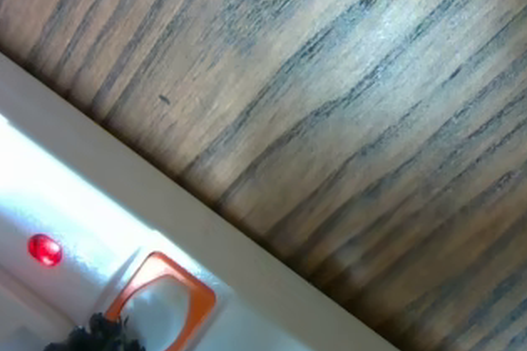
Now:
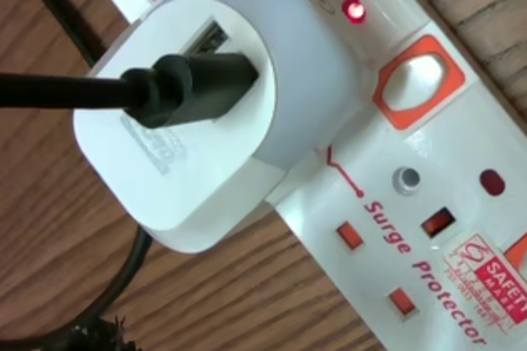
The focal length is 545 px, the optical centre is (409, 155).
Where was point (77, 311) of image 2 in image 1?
out of view
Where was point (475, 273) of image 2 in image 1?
out of view
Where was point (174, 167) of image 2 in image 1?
out of view
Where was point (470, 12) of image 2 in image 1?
[231, 178]
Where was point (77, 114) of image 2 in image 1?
out of view
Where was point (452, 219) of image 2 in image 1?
out of view
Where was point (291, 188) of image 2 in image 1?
out of view
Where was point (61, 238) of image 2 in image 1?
out of view
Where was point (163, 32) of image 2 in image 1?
out of view
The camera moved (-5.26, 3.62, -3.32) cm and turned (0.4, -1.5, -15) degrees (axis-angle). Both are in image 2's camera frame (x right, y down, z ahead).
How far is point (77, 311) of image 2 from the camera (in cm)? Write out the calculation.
In image 1: out of view, so can't triangulate
Estimated depth ≈ 20.7 cm
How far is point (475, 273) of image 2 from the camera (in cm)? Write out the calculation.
In image 1: out of view, so can't triangulate
Estimated depth ≈ 13.6 cm
